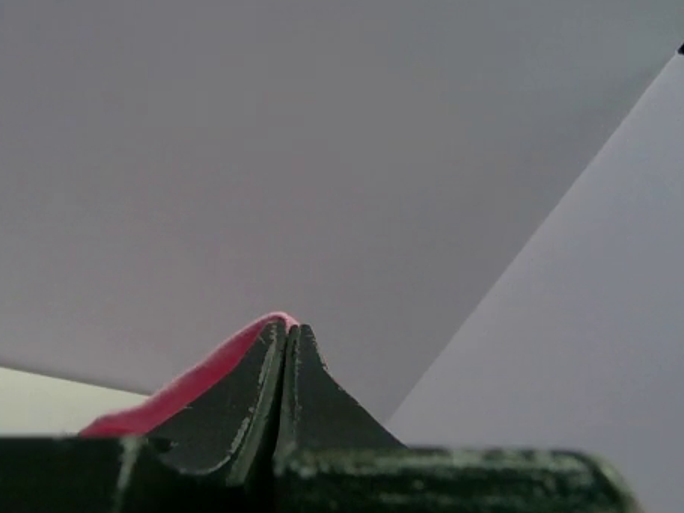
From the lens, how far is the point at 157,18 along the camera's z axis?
64.2 centimetres

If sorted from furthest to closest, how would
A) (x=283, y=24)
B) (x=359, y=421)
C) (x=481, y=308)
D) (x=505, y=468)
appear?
(x=481, y=308), (x=283, y=24), (x=359, y=421), (x=505, y=468)

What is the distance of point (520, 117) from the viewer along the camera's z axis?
0.92 m

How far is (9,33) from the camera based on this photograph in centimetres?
59.5

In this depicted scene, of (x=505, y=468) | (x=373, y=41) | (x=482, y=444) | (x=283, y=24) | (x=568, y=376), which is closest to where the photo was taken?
(x=505, y=468)

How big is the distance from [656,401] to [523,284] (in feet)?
1.00

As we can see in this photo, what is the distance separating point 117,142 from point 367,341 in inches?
22.92

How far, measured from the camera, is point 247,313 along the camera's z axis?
937mm

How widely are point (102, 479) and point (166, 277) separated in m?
0.84

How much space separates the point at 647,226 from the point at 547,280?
189 millimetres

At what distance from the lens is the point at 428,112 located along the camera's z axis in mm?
853

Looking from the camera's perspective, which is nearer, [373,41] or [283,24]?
[283,24]

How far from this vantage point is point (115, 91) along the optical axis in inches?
26.35

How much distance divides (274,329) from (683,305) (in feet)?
3.08

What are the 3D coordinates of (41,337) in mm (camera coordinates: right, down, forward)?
(-428, 115, 811)

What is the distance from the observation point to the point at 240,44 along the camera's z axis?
0.69 meters

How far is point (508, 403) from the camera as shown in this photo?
3.527 ft

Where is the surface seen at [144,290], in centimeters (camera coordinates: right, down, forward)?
(-28.6, 5.0, 83.7)

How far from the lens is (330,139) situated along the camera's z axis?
0.81 meters

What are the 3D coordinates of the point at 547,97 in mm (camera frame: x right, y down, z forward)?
(314, -243, 920)

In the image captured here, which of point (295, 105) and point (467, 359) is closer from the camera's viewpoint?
point (295, 105)

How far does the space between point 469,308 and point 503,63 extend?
48.3 centimetres

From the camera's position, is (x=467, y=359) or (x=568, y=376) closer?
(x=568, y=376)
